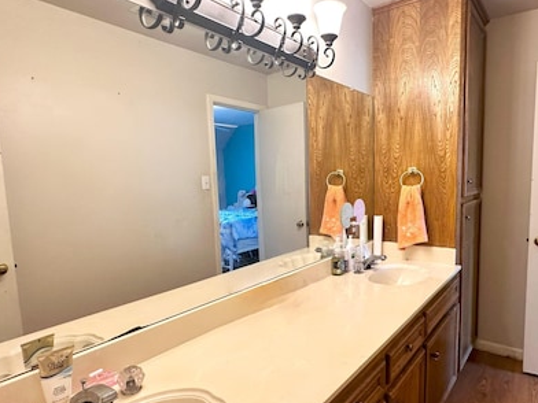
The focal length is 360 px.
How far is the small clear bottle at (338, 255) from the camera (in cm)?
202.6
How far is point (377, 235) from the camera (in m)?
2.26
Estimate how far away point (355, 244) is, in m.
2.10
